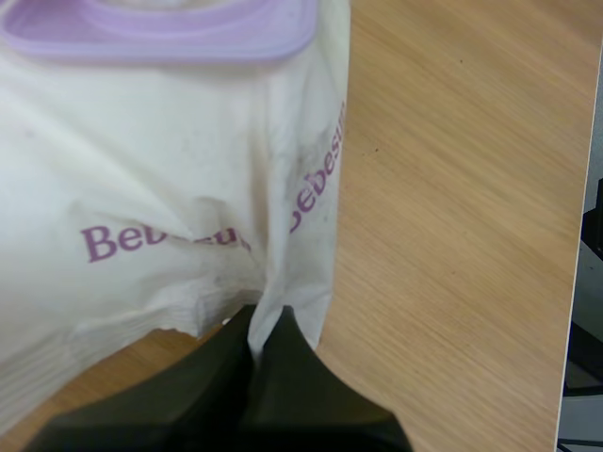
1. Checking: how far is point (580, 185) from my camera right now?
around 10.3 in
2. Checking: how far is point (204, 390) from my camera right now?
around 2.6 in
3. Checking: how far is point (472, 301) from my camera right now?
around 7.2 in
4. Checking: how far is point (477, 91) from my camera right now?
around 10.8 in
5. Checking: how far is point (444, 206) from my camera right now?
around 8.2 in
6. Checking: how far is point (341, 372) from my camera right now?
around 5.8 in
